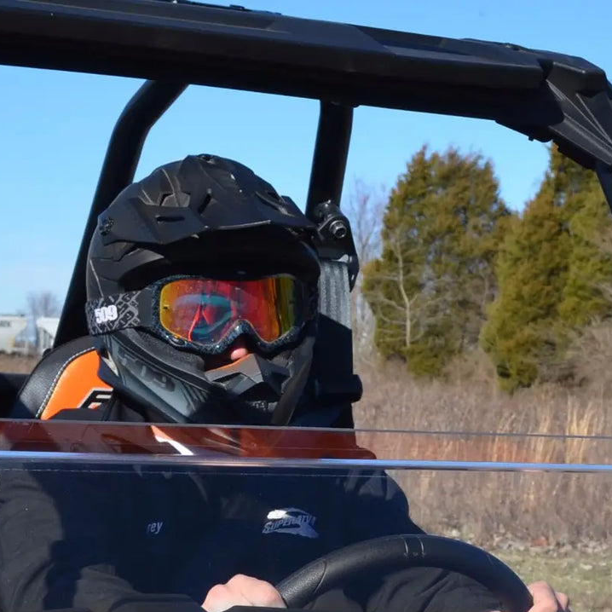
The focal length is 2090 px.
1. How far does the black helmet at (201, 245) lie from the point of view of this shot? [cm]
238 cm
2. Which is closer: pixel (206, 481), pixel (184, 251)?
Pixel (206, 481)
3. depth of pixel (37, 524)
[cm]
182 cm
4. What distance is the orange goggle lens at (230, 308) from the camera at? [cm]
240 cm
